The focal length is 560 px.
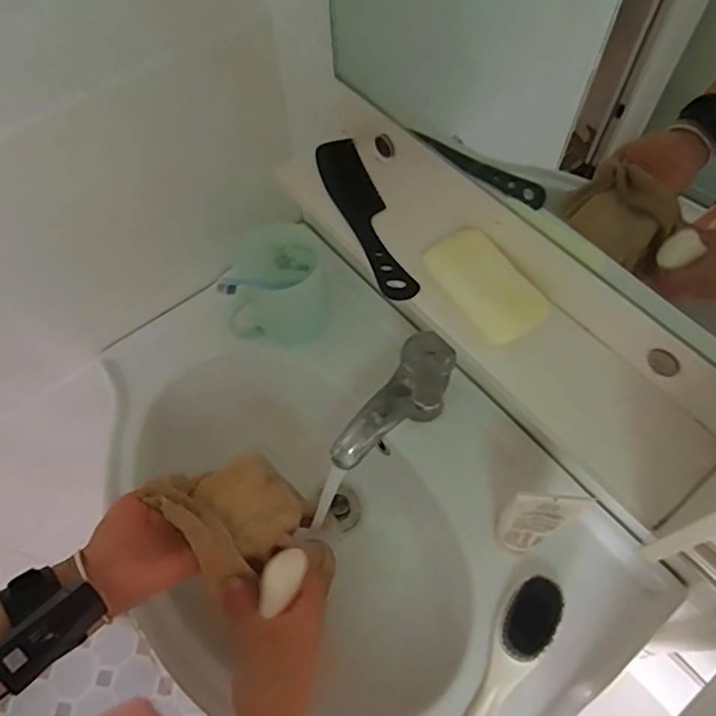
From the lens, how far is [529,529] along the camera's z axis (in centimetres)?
50.1

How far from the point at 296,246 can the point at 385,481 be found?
0.959 feet

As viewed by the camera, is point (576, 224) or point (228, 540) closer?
point (228, 540)

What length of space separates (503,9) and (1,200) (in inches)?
22.35

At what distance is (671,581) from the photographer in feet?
1.69

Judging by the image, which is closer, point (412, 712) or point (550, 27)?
point (412, 712)

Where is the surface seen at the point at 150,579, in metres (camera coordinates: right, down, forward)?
(-0.160, 0.170, 0.434)

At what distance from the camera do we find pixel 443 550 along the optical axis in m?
0.58

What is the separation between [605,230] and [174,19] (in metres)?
0.50

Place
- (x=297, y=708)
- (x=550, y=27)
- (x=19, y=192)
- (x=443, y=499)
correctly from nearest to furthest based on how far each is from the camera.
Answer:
1. (x=297, y=708)
2. (x=19, y=192)
3. (x=443, y=499)
4. (x=550, y=27)

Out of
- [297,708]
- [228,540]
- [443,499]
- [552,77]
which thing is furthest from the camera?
[552,77]

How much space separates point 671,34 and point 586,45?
846 millimetres

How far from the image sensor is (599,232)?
0.67m

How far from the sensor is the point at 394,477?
0.64 meters

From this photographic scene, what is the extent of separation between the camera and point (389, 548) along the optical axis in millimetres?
612

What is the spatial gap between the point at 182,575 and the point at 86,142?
38.8 cm

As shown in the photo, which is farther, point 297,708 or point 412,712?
point 412,712

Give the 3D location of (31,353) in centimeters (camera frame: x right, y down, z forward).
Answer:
(-36.2, -0.5, 62.5)

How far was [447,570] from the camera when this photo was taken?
56.4 centimetres

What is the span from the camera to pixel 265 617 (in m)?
0.44

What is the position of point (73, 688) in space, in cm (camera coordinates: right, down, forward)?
(-60.1, 69.7, 119.1)

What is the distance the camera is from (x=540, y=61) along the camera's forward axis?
2.568ft

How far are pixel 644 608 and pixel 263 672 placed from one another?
0.34 meters
